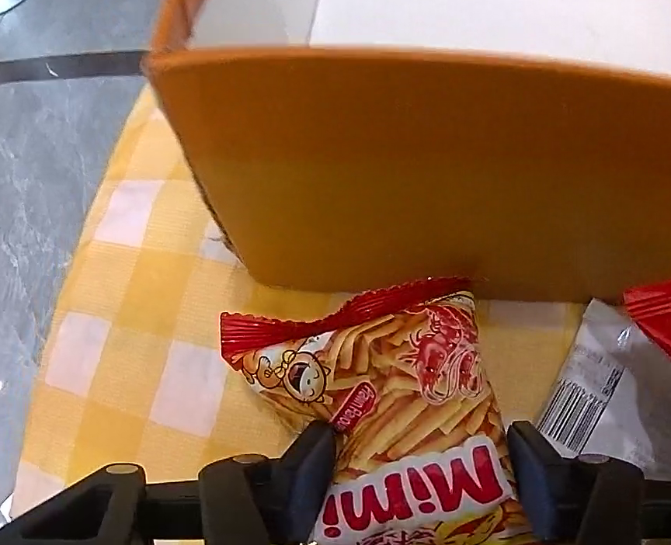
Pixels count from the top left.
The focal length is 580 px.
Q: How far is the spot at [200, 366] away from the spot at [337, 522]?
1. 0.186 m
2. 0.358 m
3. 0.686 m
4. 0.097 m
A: 4
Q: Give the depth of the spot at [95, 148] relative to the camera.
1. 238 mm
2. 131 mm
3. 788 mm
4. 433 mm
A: 3
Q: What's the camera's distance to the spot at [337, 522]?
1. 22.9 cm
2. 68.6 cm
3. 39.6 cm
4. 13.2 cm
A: 4
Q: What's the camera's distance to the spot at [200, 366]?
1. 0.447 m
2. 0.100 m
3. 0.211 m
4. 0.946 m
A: 3
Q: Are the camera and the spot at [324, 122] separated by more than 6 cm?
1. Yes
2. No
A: 1
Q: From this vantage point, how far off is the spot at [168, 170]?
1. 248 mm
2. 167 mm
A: 1
